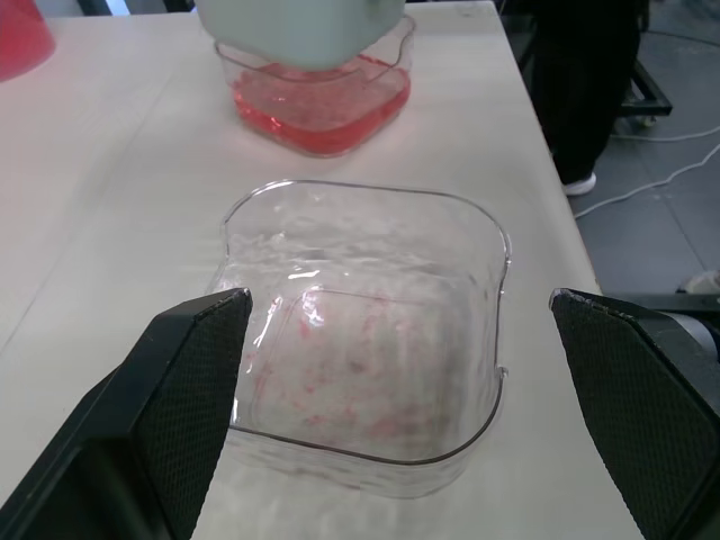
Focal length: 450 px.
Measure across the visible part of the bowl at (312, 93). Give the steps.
Actual span ≈ 16.4 cm
Endpoints: (235, 104), (409, 80)
Span in pixels = √((409 − 235)² + (104 − 80)²) = 176 px
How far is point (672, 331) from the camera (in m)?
0.072
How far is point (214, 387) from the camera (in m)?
0.079
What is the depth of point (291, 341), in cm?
27.8
